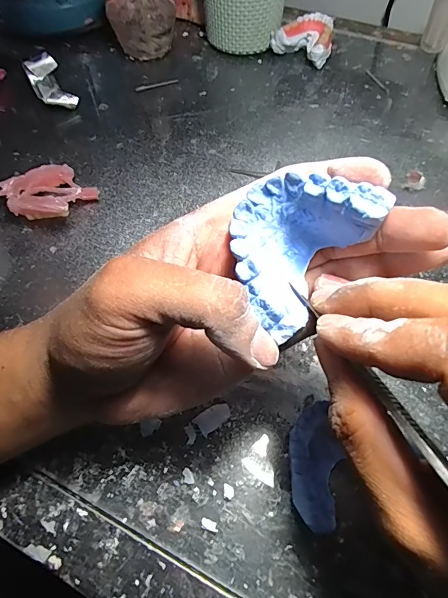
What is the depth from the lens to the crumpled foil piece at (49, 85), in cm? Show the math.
Edges: (39, 53), (74, 109)
Real size across the line of sight: about 6.7 cm
Size in pixels = sqrt((74 - 39)^2 + (109 - 53)^2) = 66 px
Focal length: about 380 px
Distance from the camera = focal length * real size / size in pixels = 380 * 6.7 / 66 = 38.6 cm
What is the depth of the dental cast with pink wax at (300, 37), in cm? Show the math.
Edges: (269, 43), (332, 43)
Real size across the line of sight: about 7.0 cm
Size in pixels = 332 - 269 = 63 px
Distance from the camera = focal length * real size / size in pixels = 380 * 7.0 / 63 = 42.2 cm
